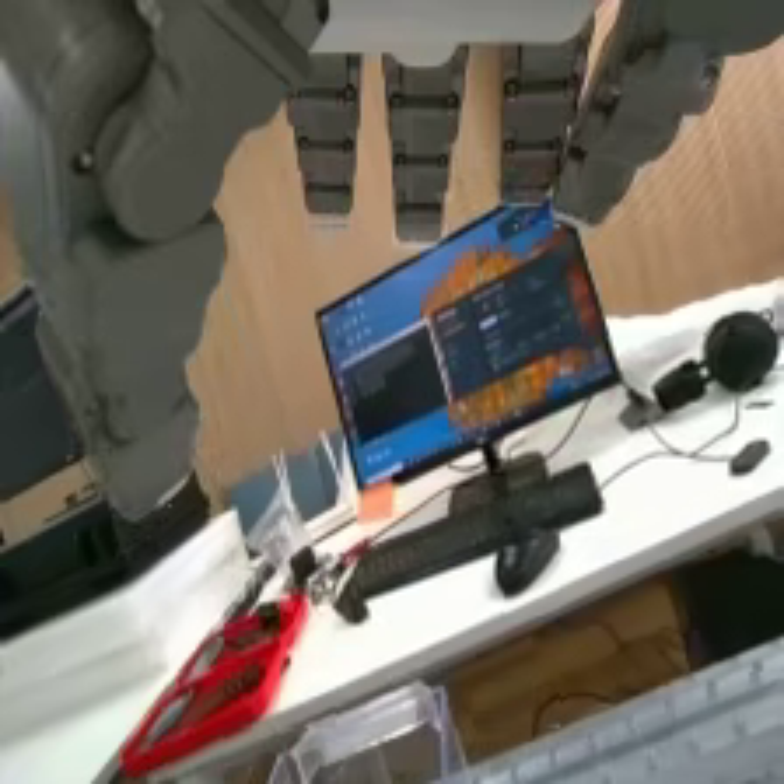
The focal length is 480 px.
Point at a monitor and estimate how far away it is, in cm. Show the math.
Pixel: (495, 330)
Edges: (337, 397), (588, 281)
Apparent size = sqrt((588 - 337)^2 + (397 - 281)^2) = 277 px
Actual size: about 53.5 cm
Distance from the camera = focal length * actual size / apparent size = 480 * 53.5 / 277 = 92.7 cm
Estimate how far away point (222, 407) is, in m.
2.77
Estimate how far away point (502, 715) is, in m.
1.58
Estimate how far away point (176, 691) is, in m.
0.74
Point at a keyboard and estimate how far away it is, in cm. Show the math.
Pixel: (572, 495)
Edges: (350, 579), (596, 487)
Apparent size = sqrt((596 - 350)^2 + (579 - 487)^2) = 263 px
Actual size: about 43.6 cm
Distance from the camera = focal length * actual size / apparent size = 480 * 43.6 / 263 = 79.6 cm
